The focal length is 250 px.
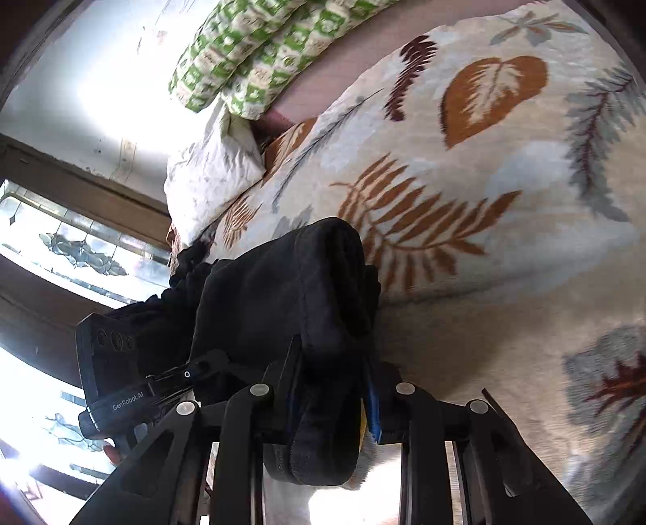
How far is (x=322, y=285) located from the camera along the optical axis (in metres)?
0.109

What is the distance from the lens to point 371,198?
0.728 feet

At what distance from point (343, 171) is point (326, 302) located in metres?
0.212

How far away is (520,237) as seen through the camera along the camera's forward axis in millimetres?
115

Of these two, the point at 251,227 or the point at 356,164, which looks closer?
the point at 356,164

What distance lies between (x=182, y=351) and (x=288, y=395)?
1.588 ft

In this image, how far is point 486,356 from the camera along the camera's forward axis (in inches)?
4.24

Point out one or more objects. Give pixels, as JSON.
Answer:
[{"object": "pants", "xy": [290, 290]}, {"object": "window", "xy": [61, 250]}]

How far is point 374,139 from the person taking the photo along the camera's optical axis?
0.246 metres

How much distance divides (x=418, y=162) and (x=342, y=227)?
4.71 inches

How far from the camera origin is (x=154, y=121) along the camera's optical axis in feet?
2.133

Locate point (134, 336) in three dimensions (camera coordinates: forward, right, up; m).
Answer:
(0.373, -0.388, -0.118)

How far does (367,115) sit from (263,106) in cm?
23.6

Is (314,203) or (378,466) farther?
(314,203)

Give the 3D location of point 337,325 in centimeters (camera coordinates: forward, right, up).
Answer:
(10.0, 0.4, -2.0)

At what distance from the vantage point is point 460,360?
11.8cm

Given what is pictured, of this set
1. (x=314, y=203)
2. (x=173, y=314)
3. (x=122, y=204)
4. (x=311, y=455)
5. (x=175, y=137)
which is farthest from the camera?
(x=122, y=204)

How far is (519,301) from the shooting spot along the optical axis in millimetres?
104
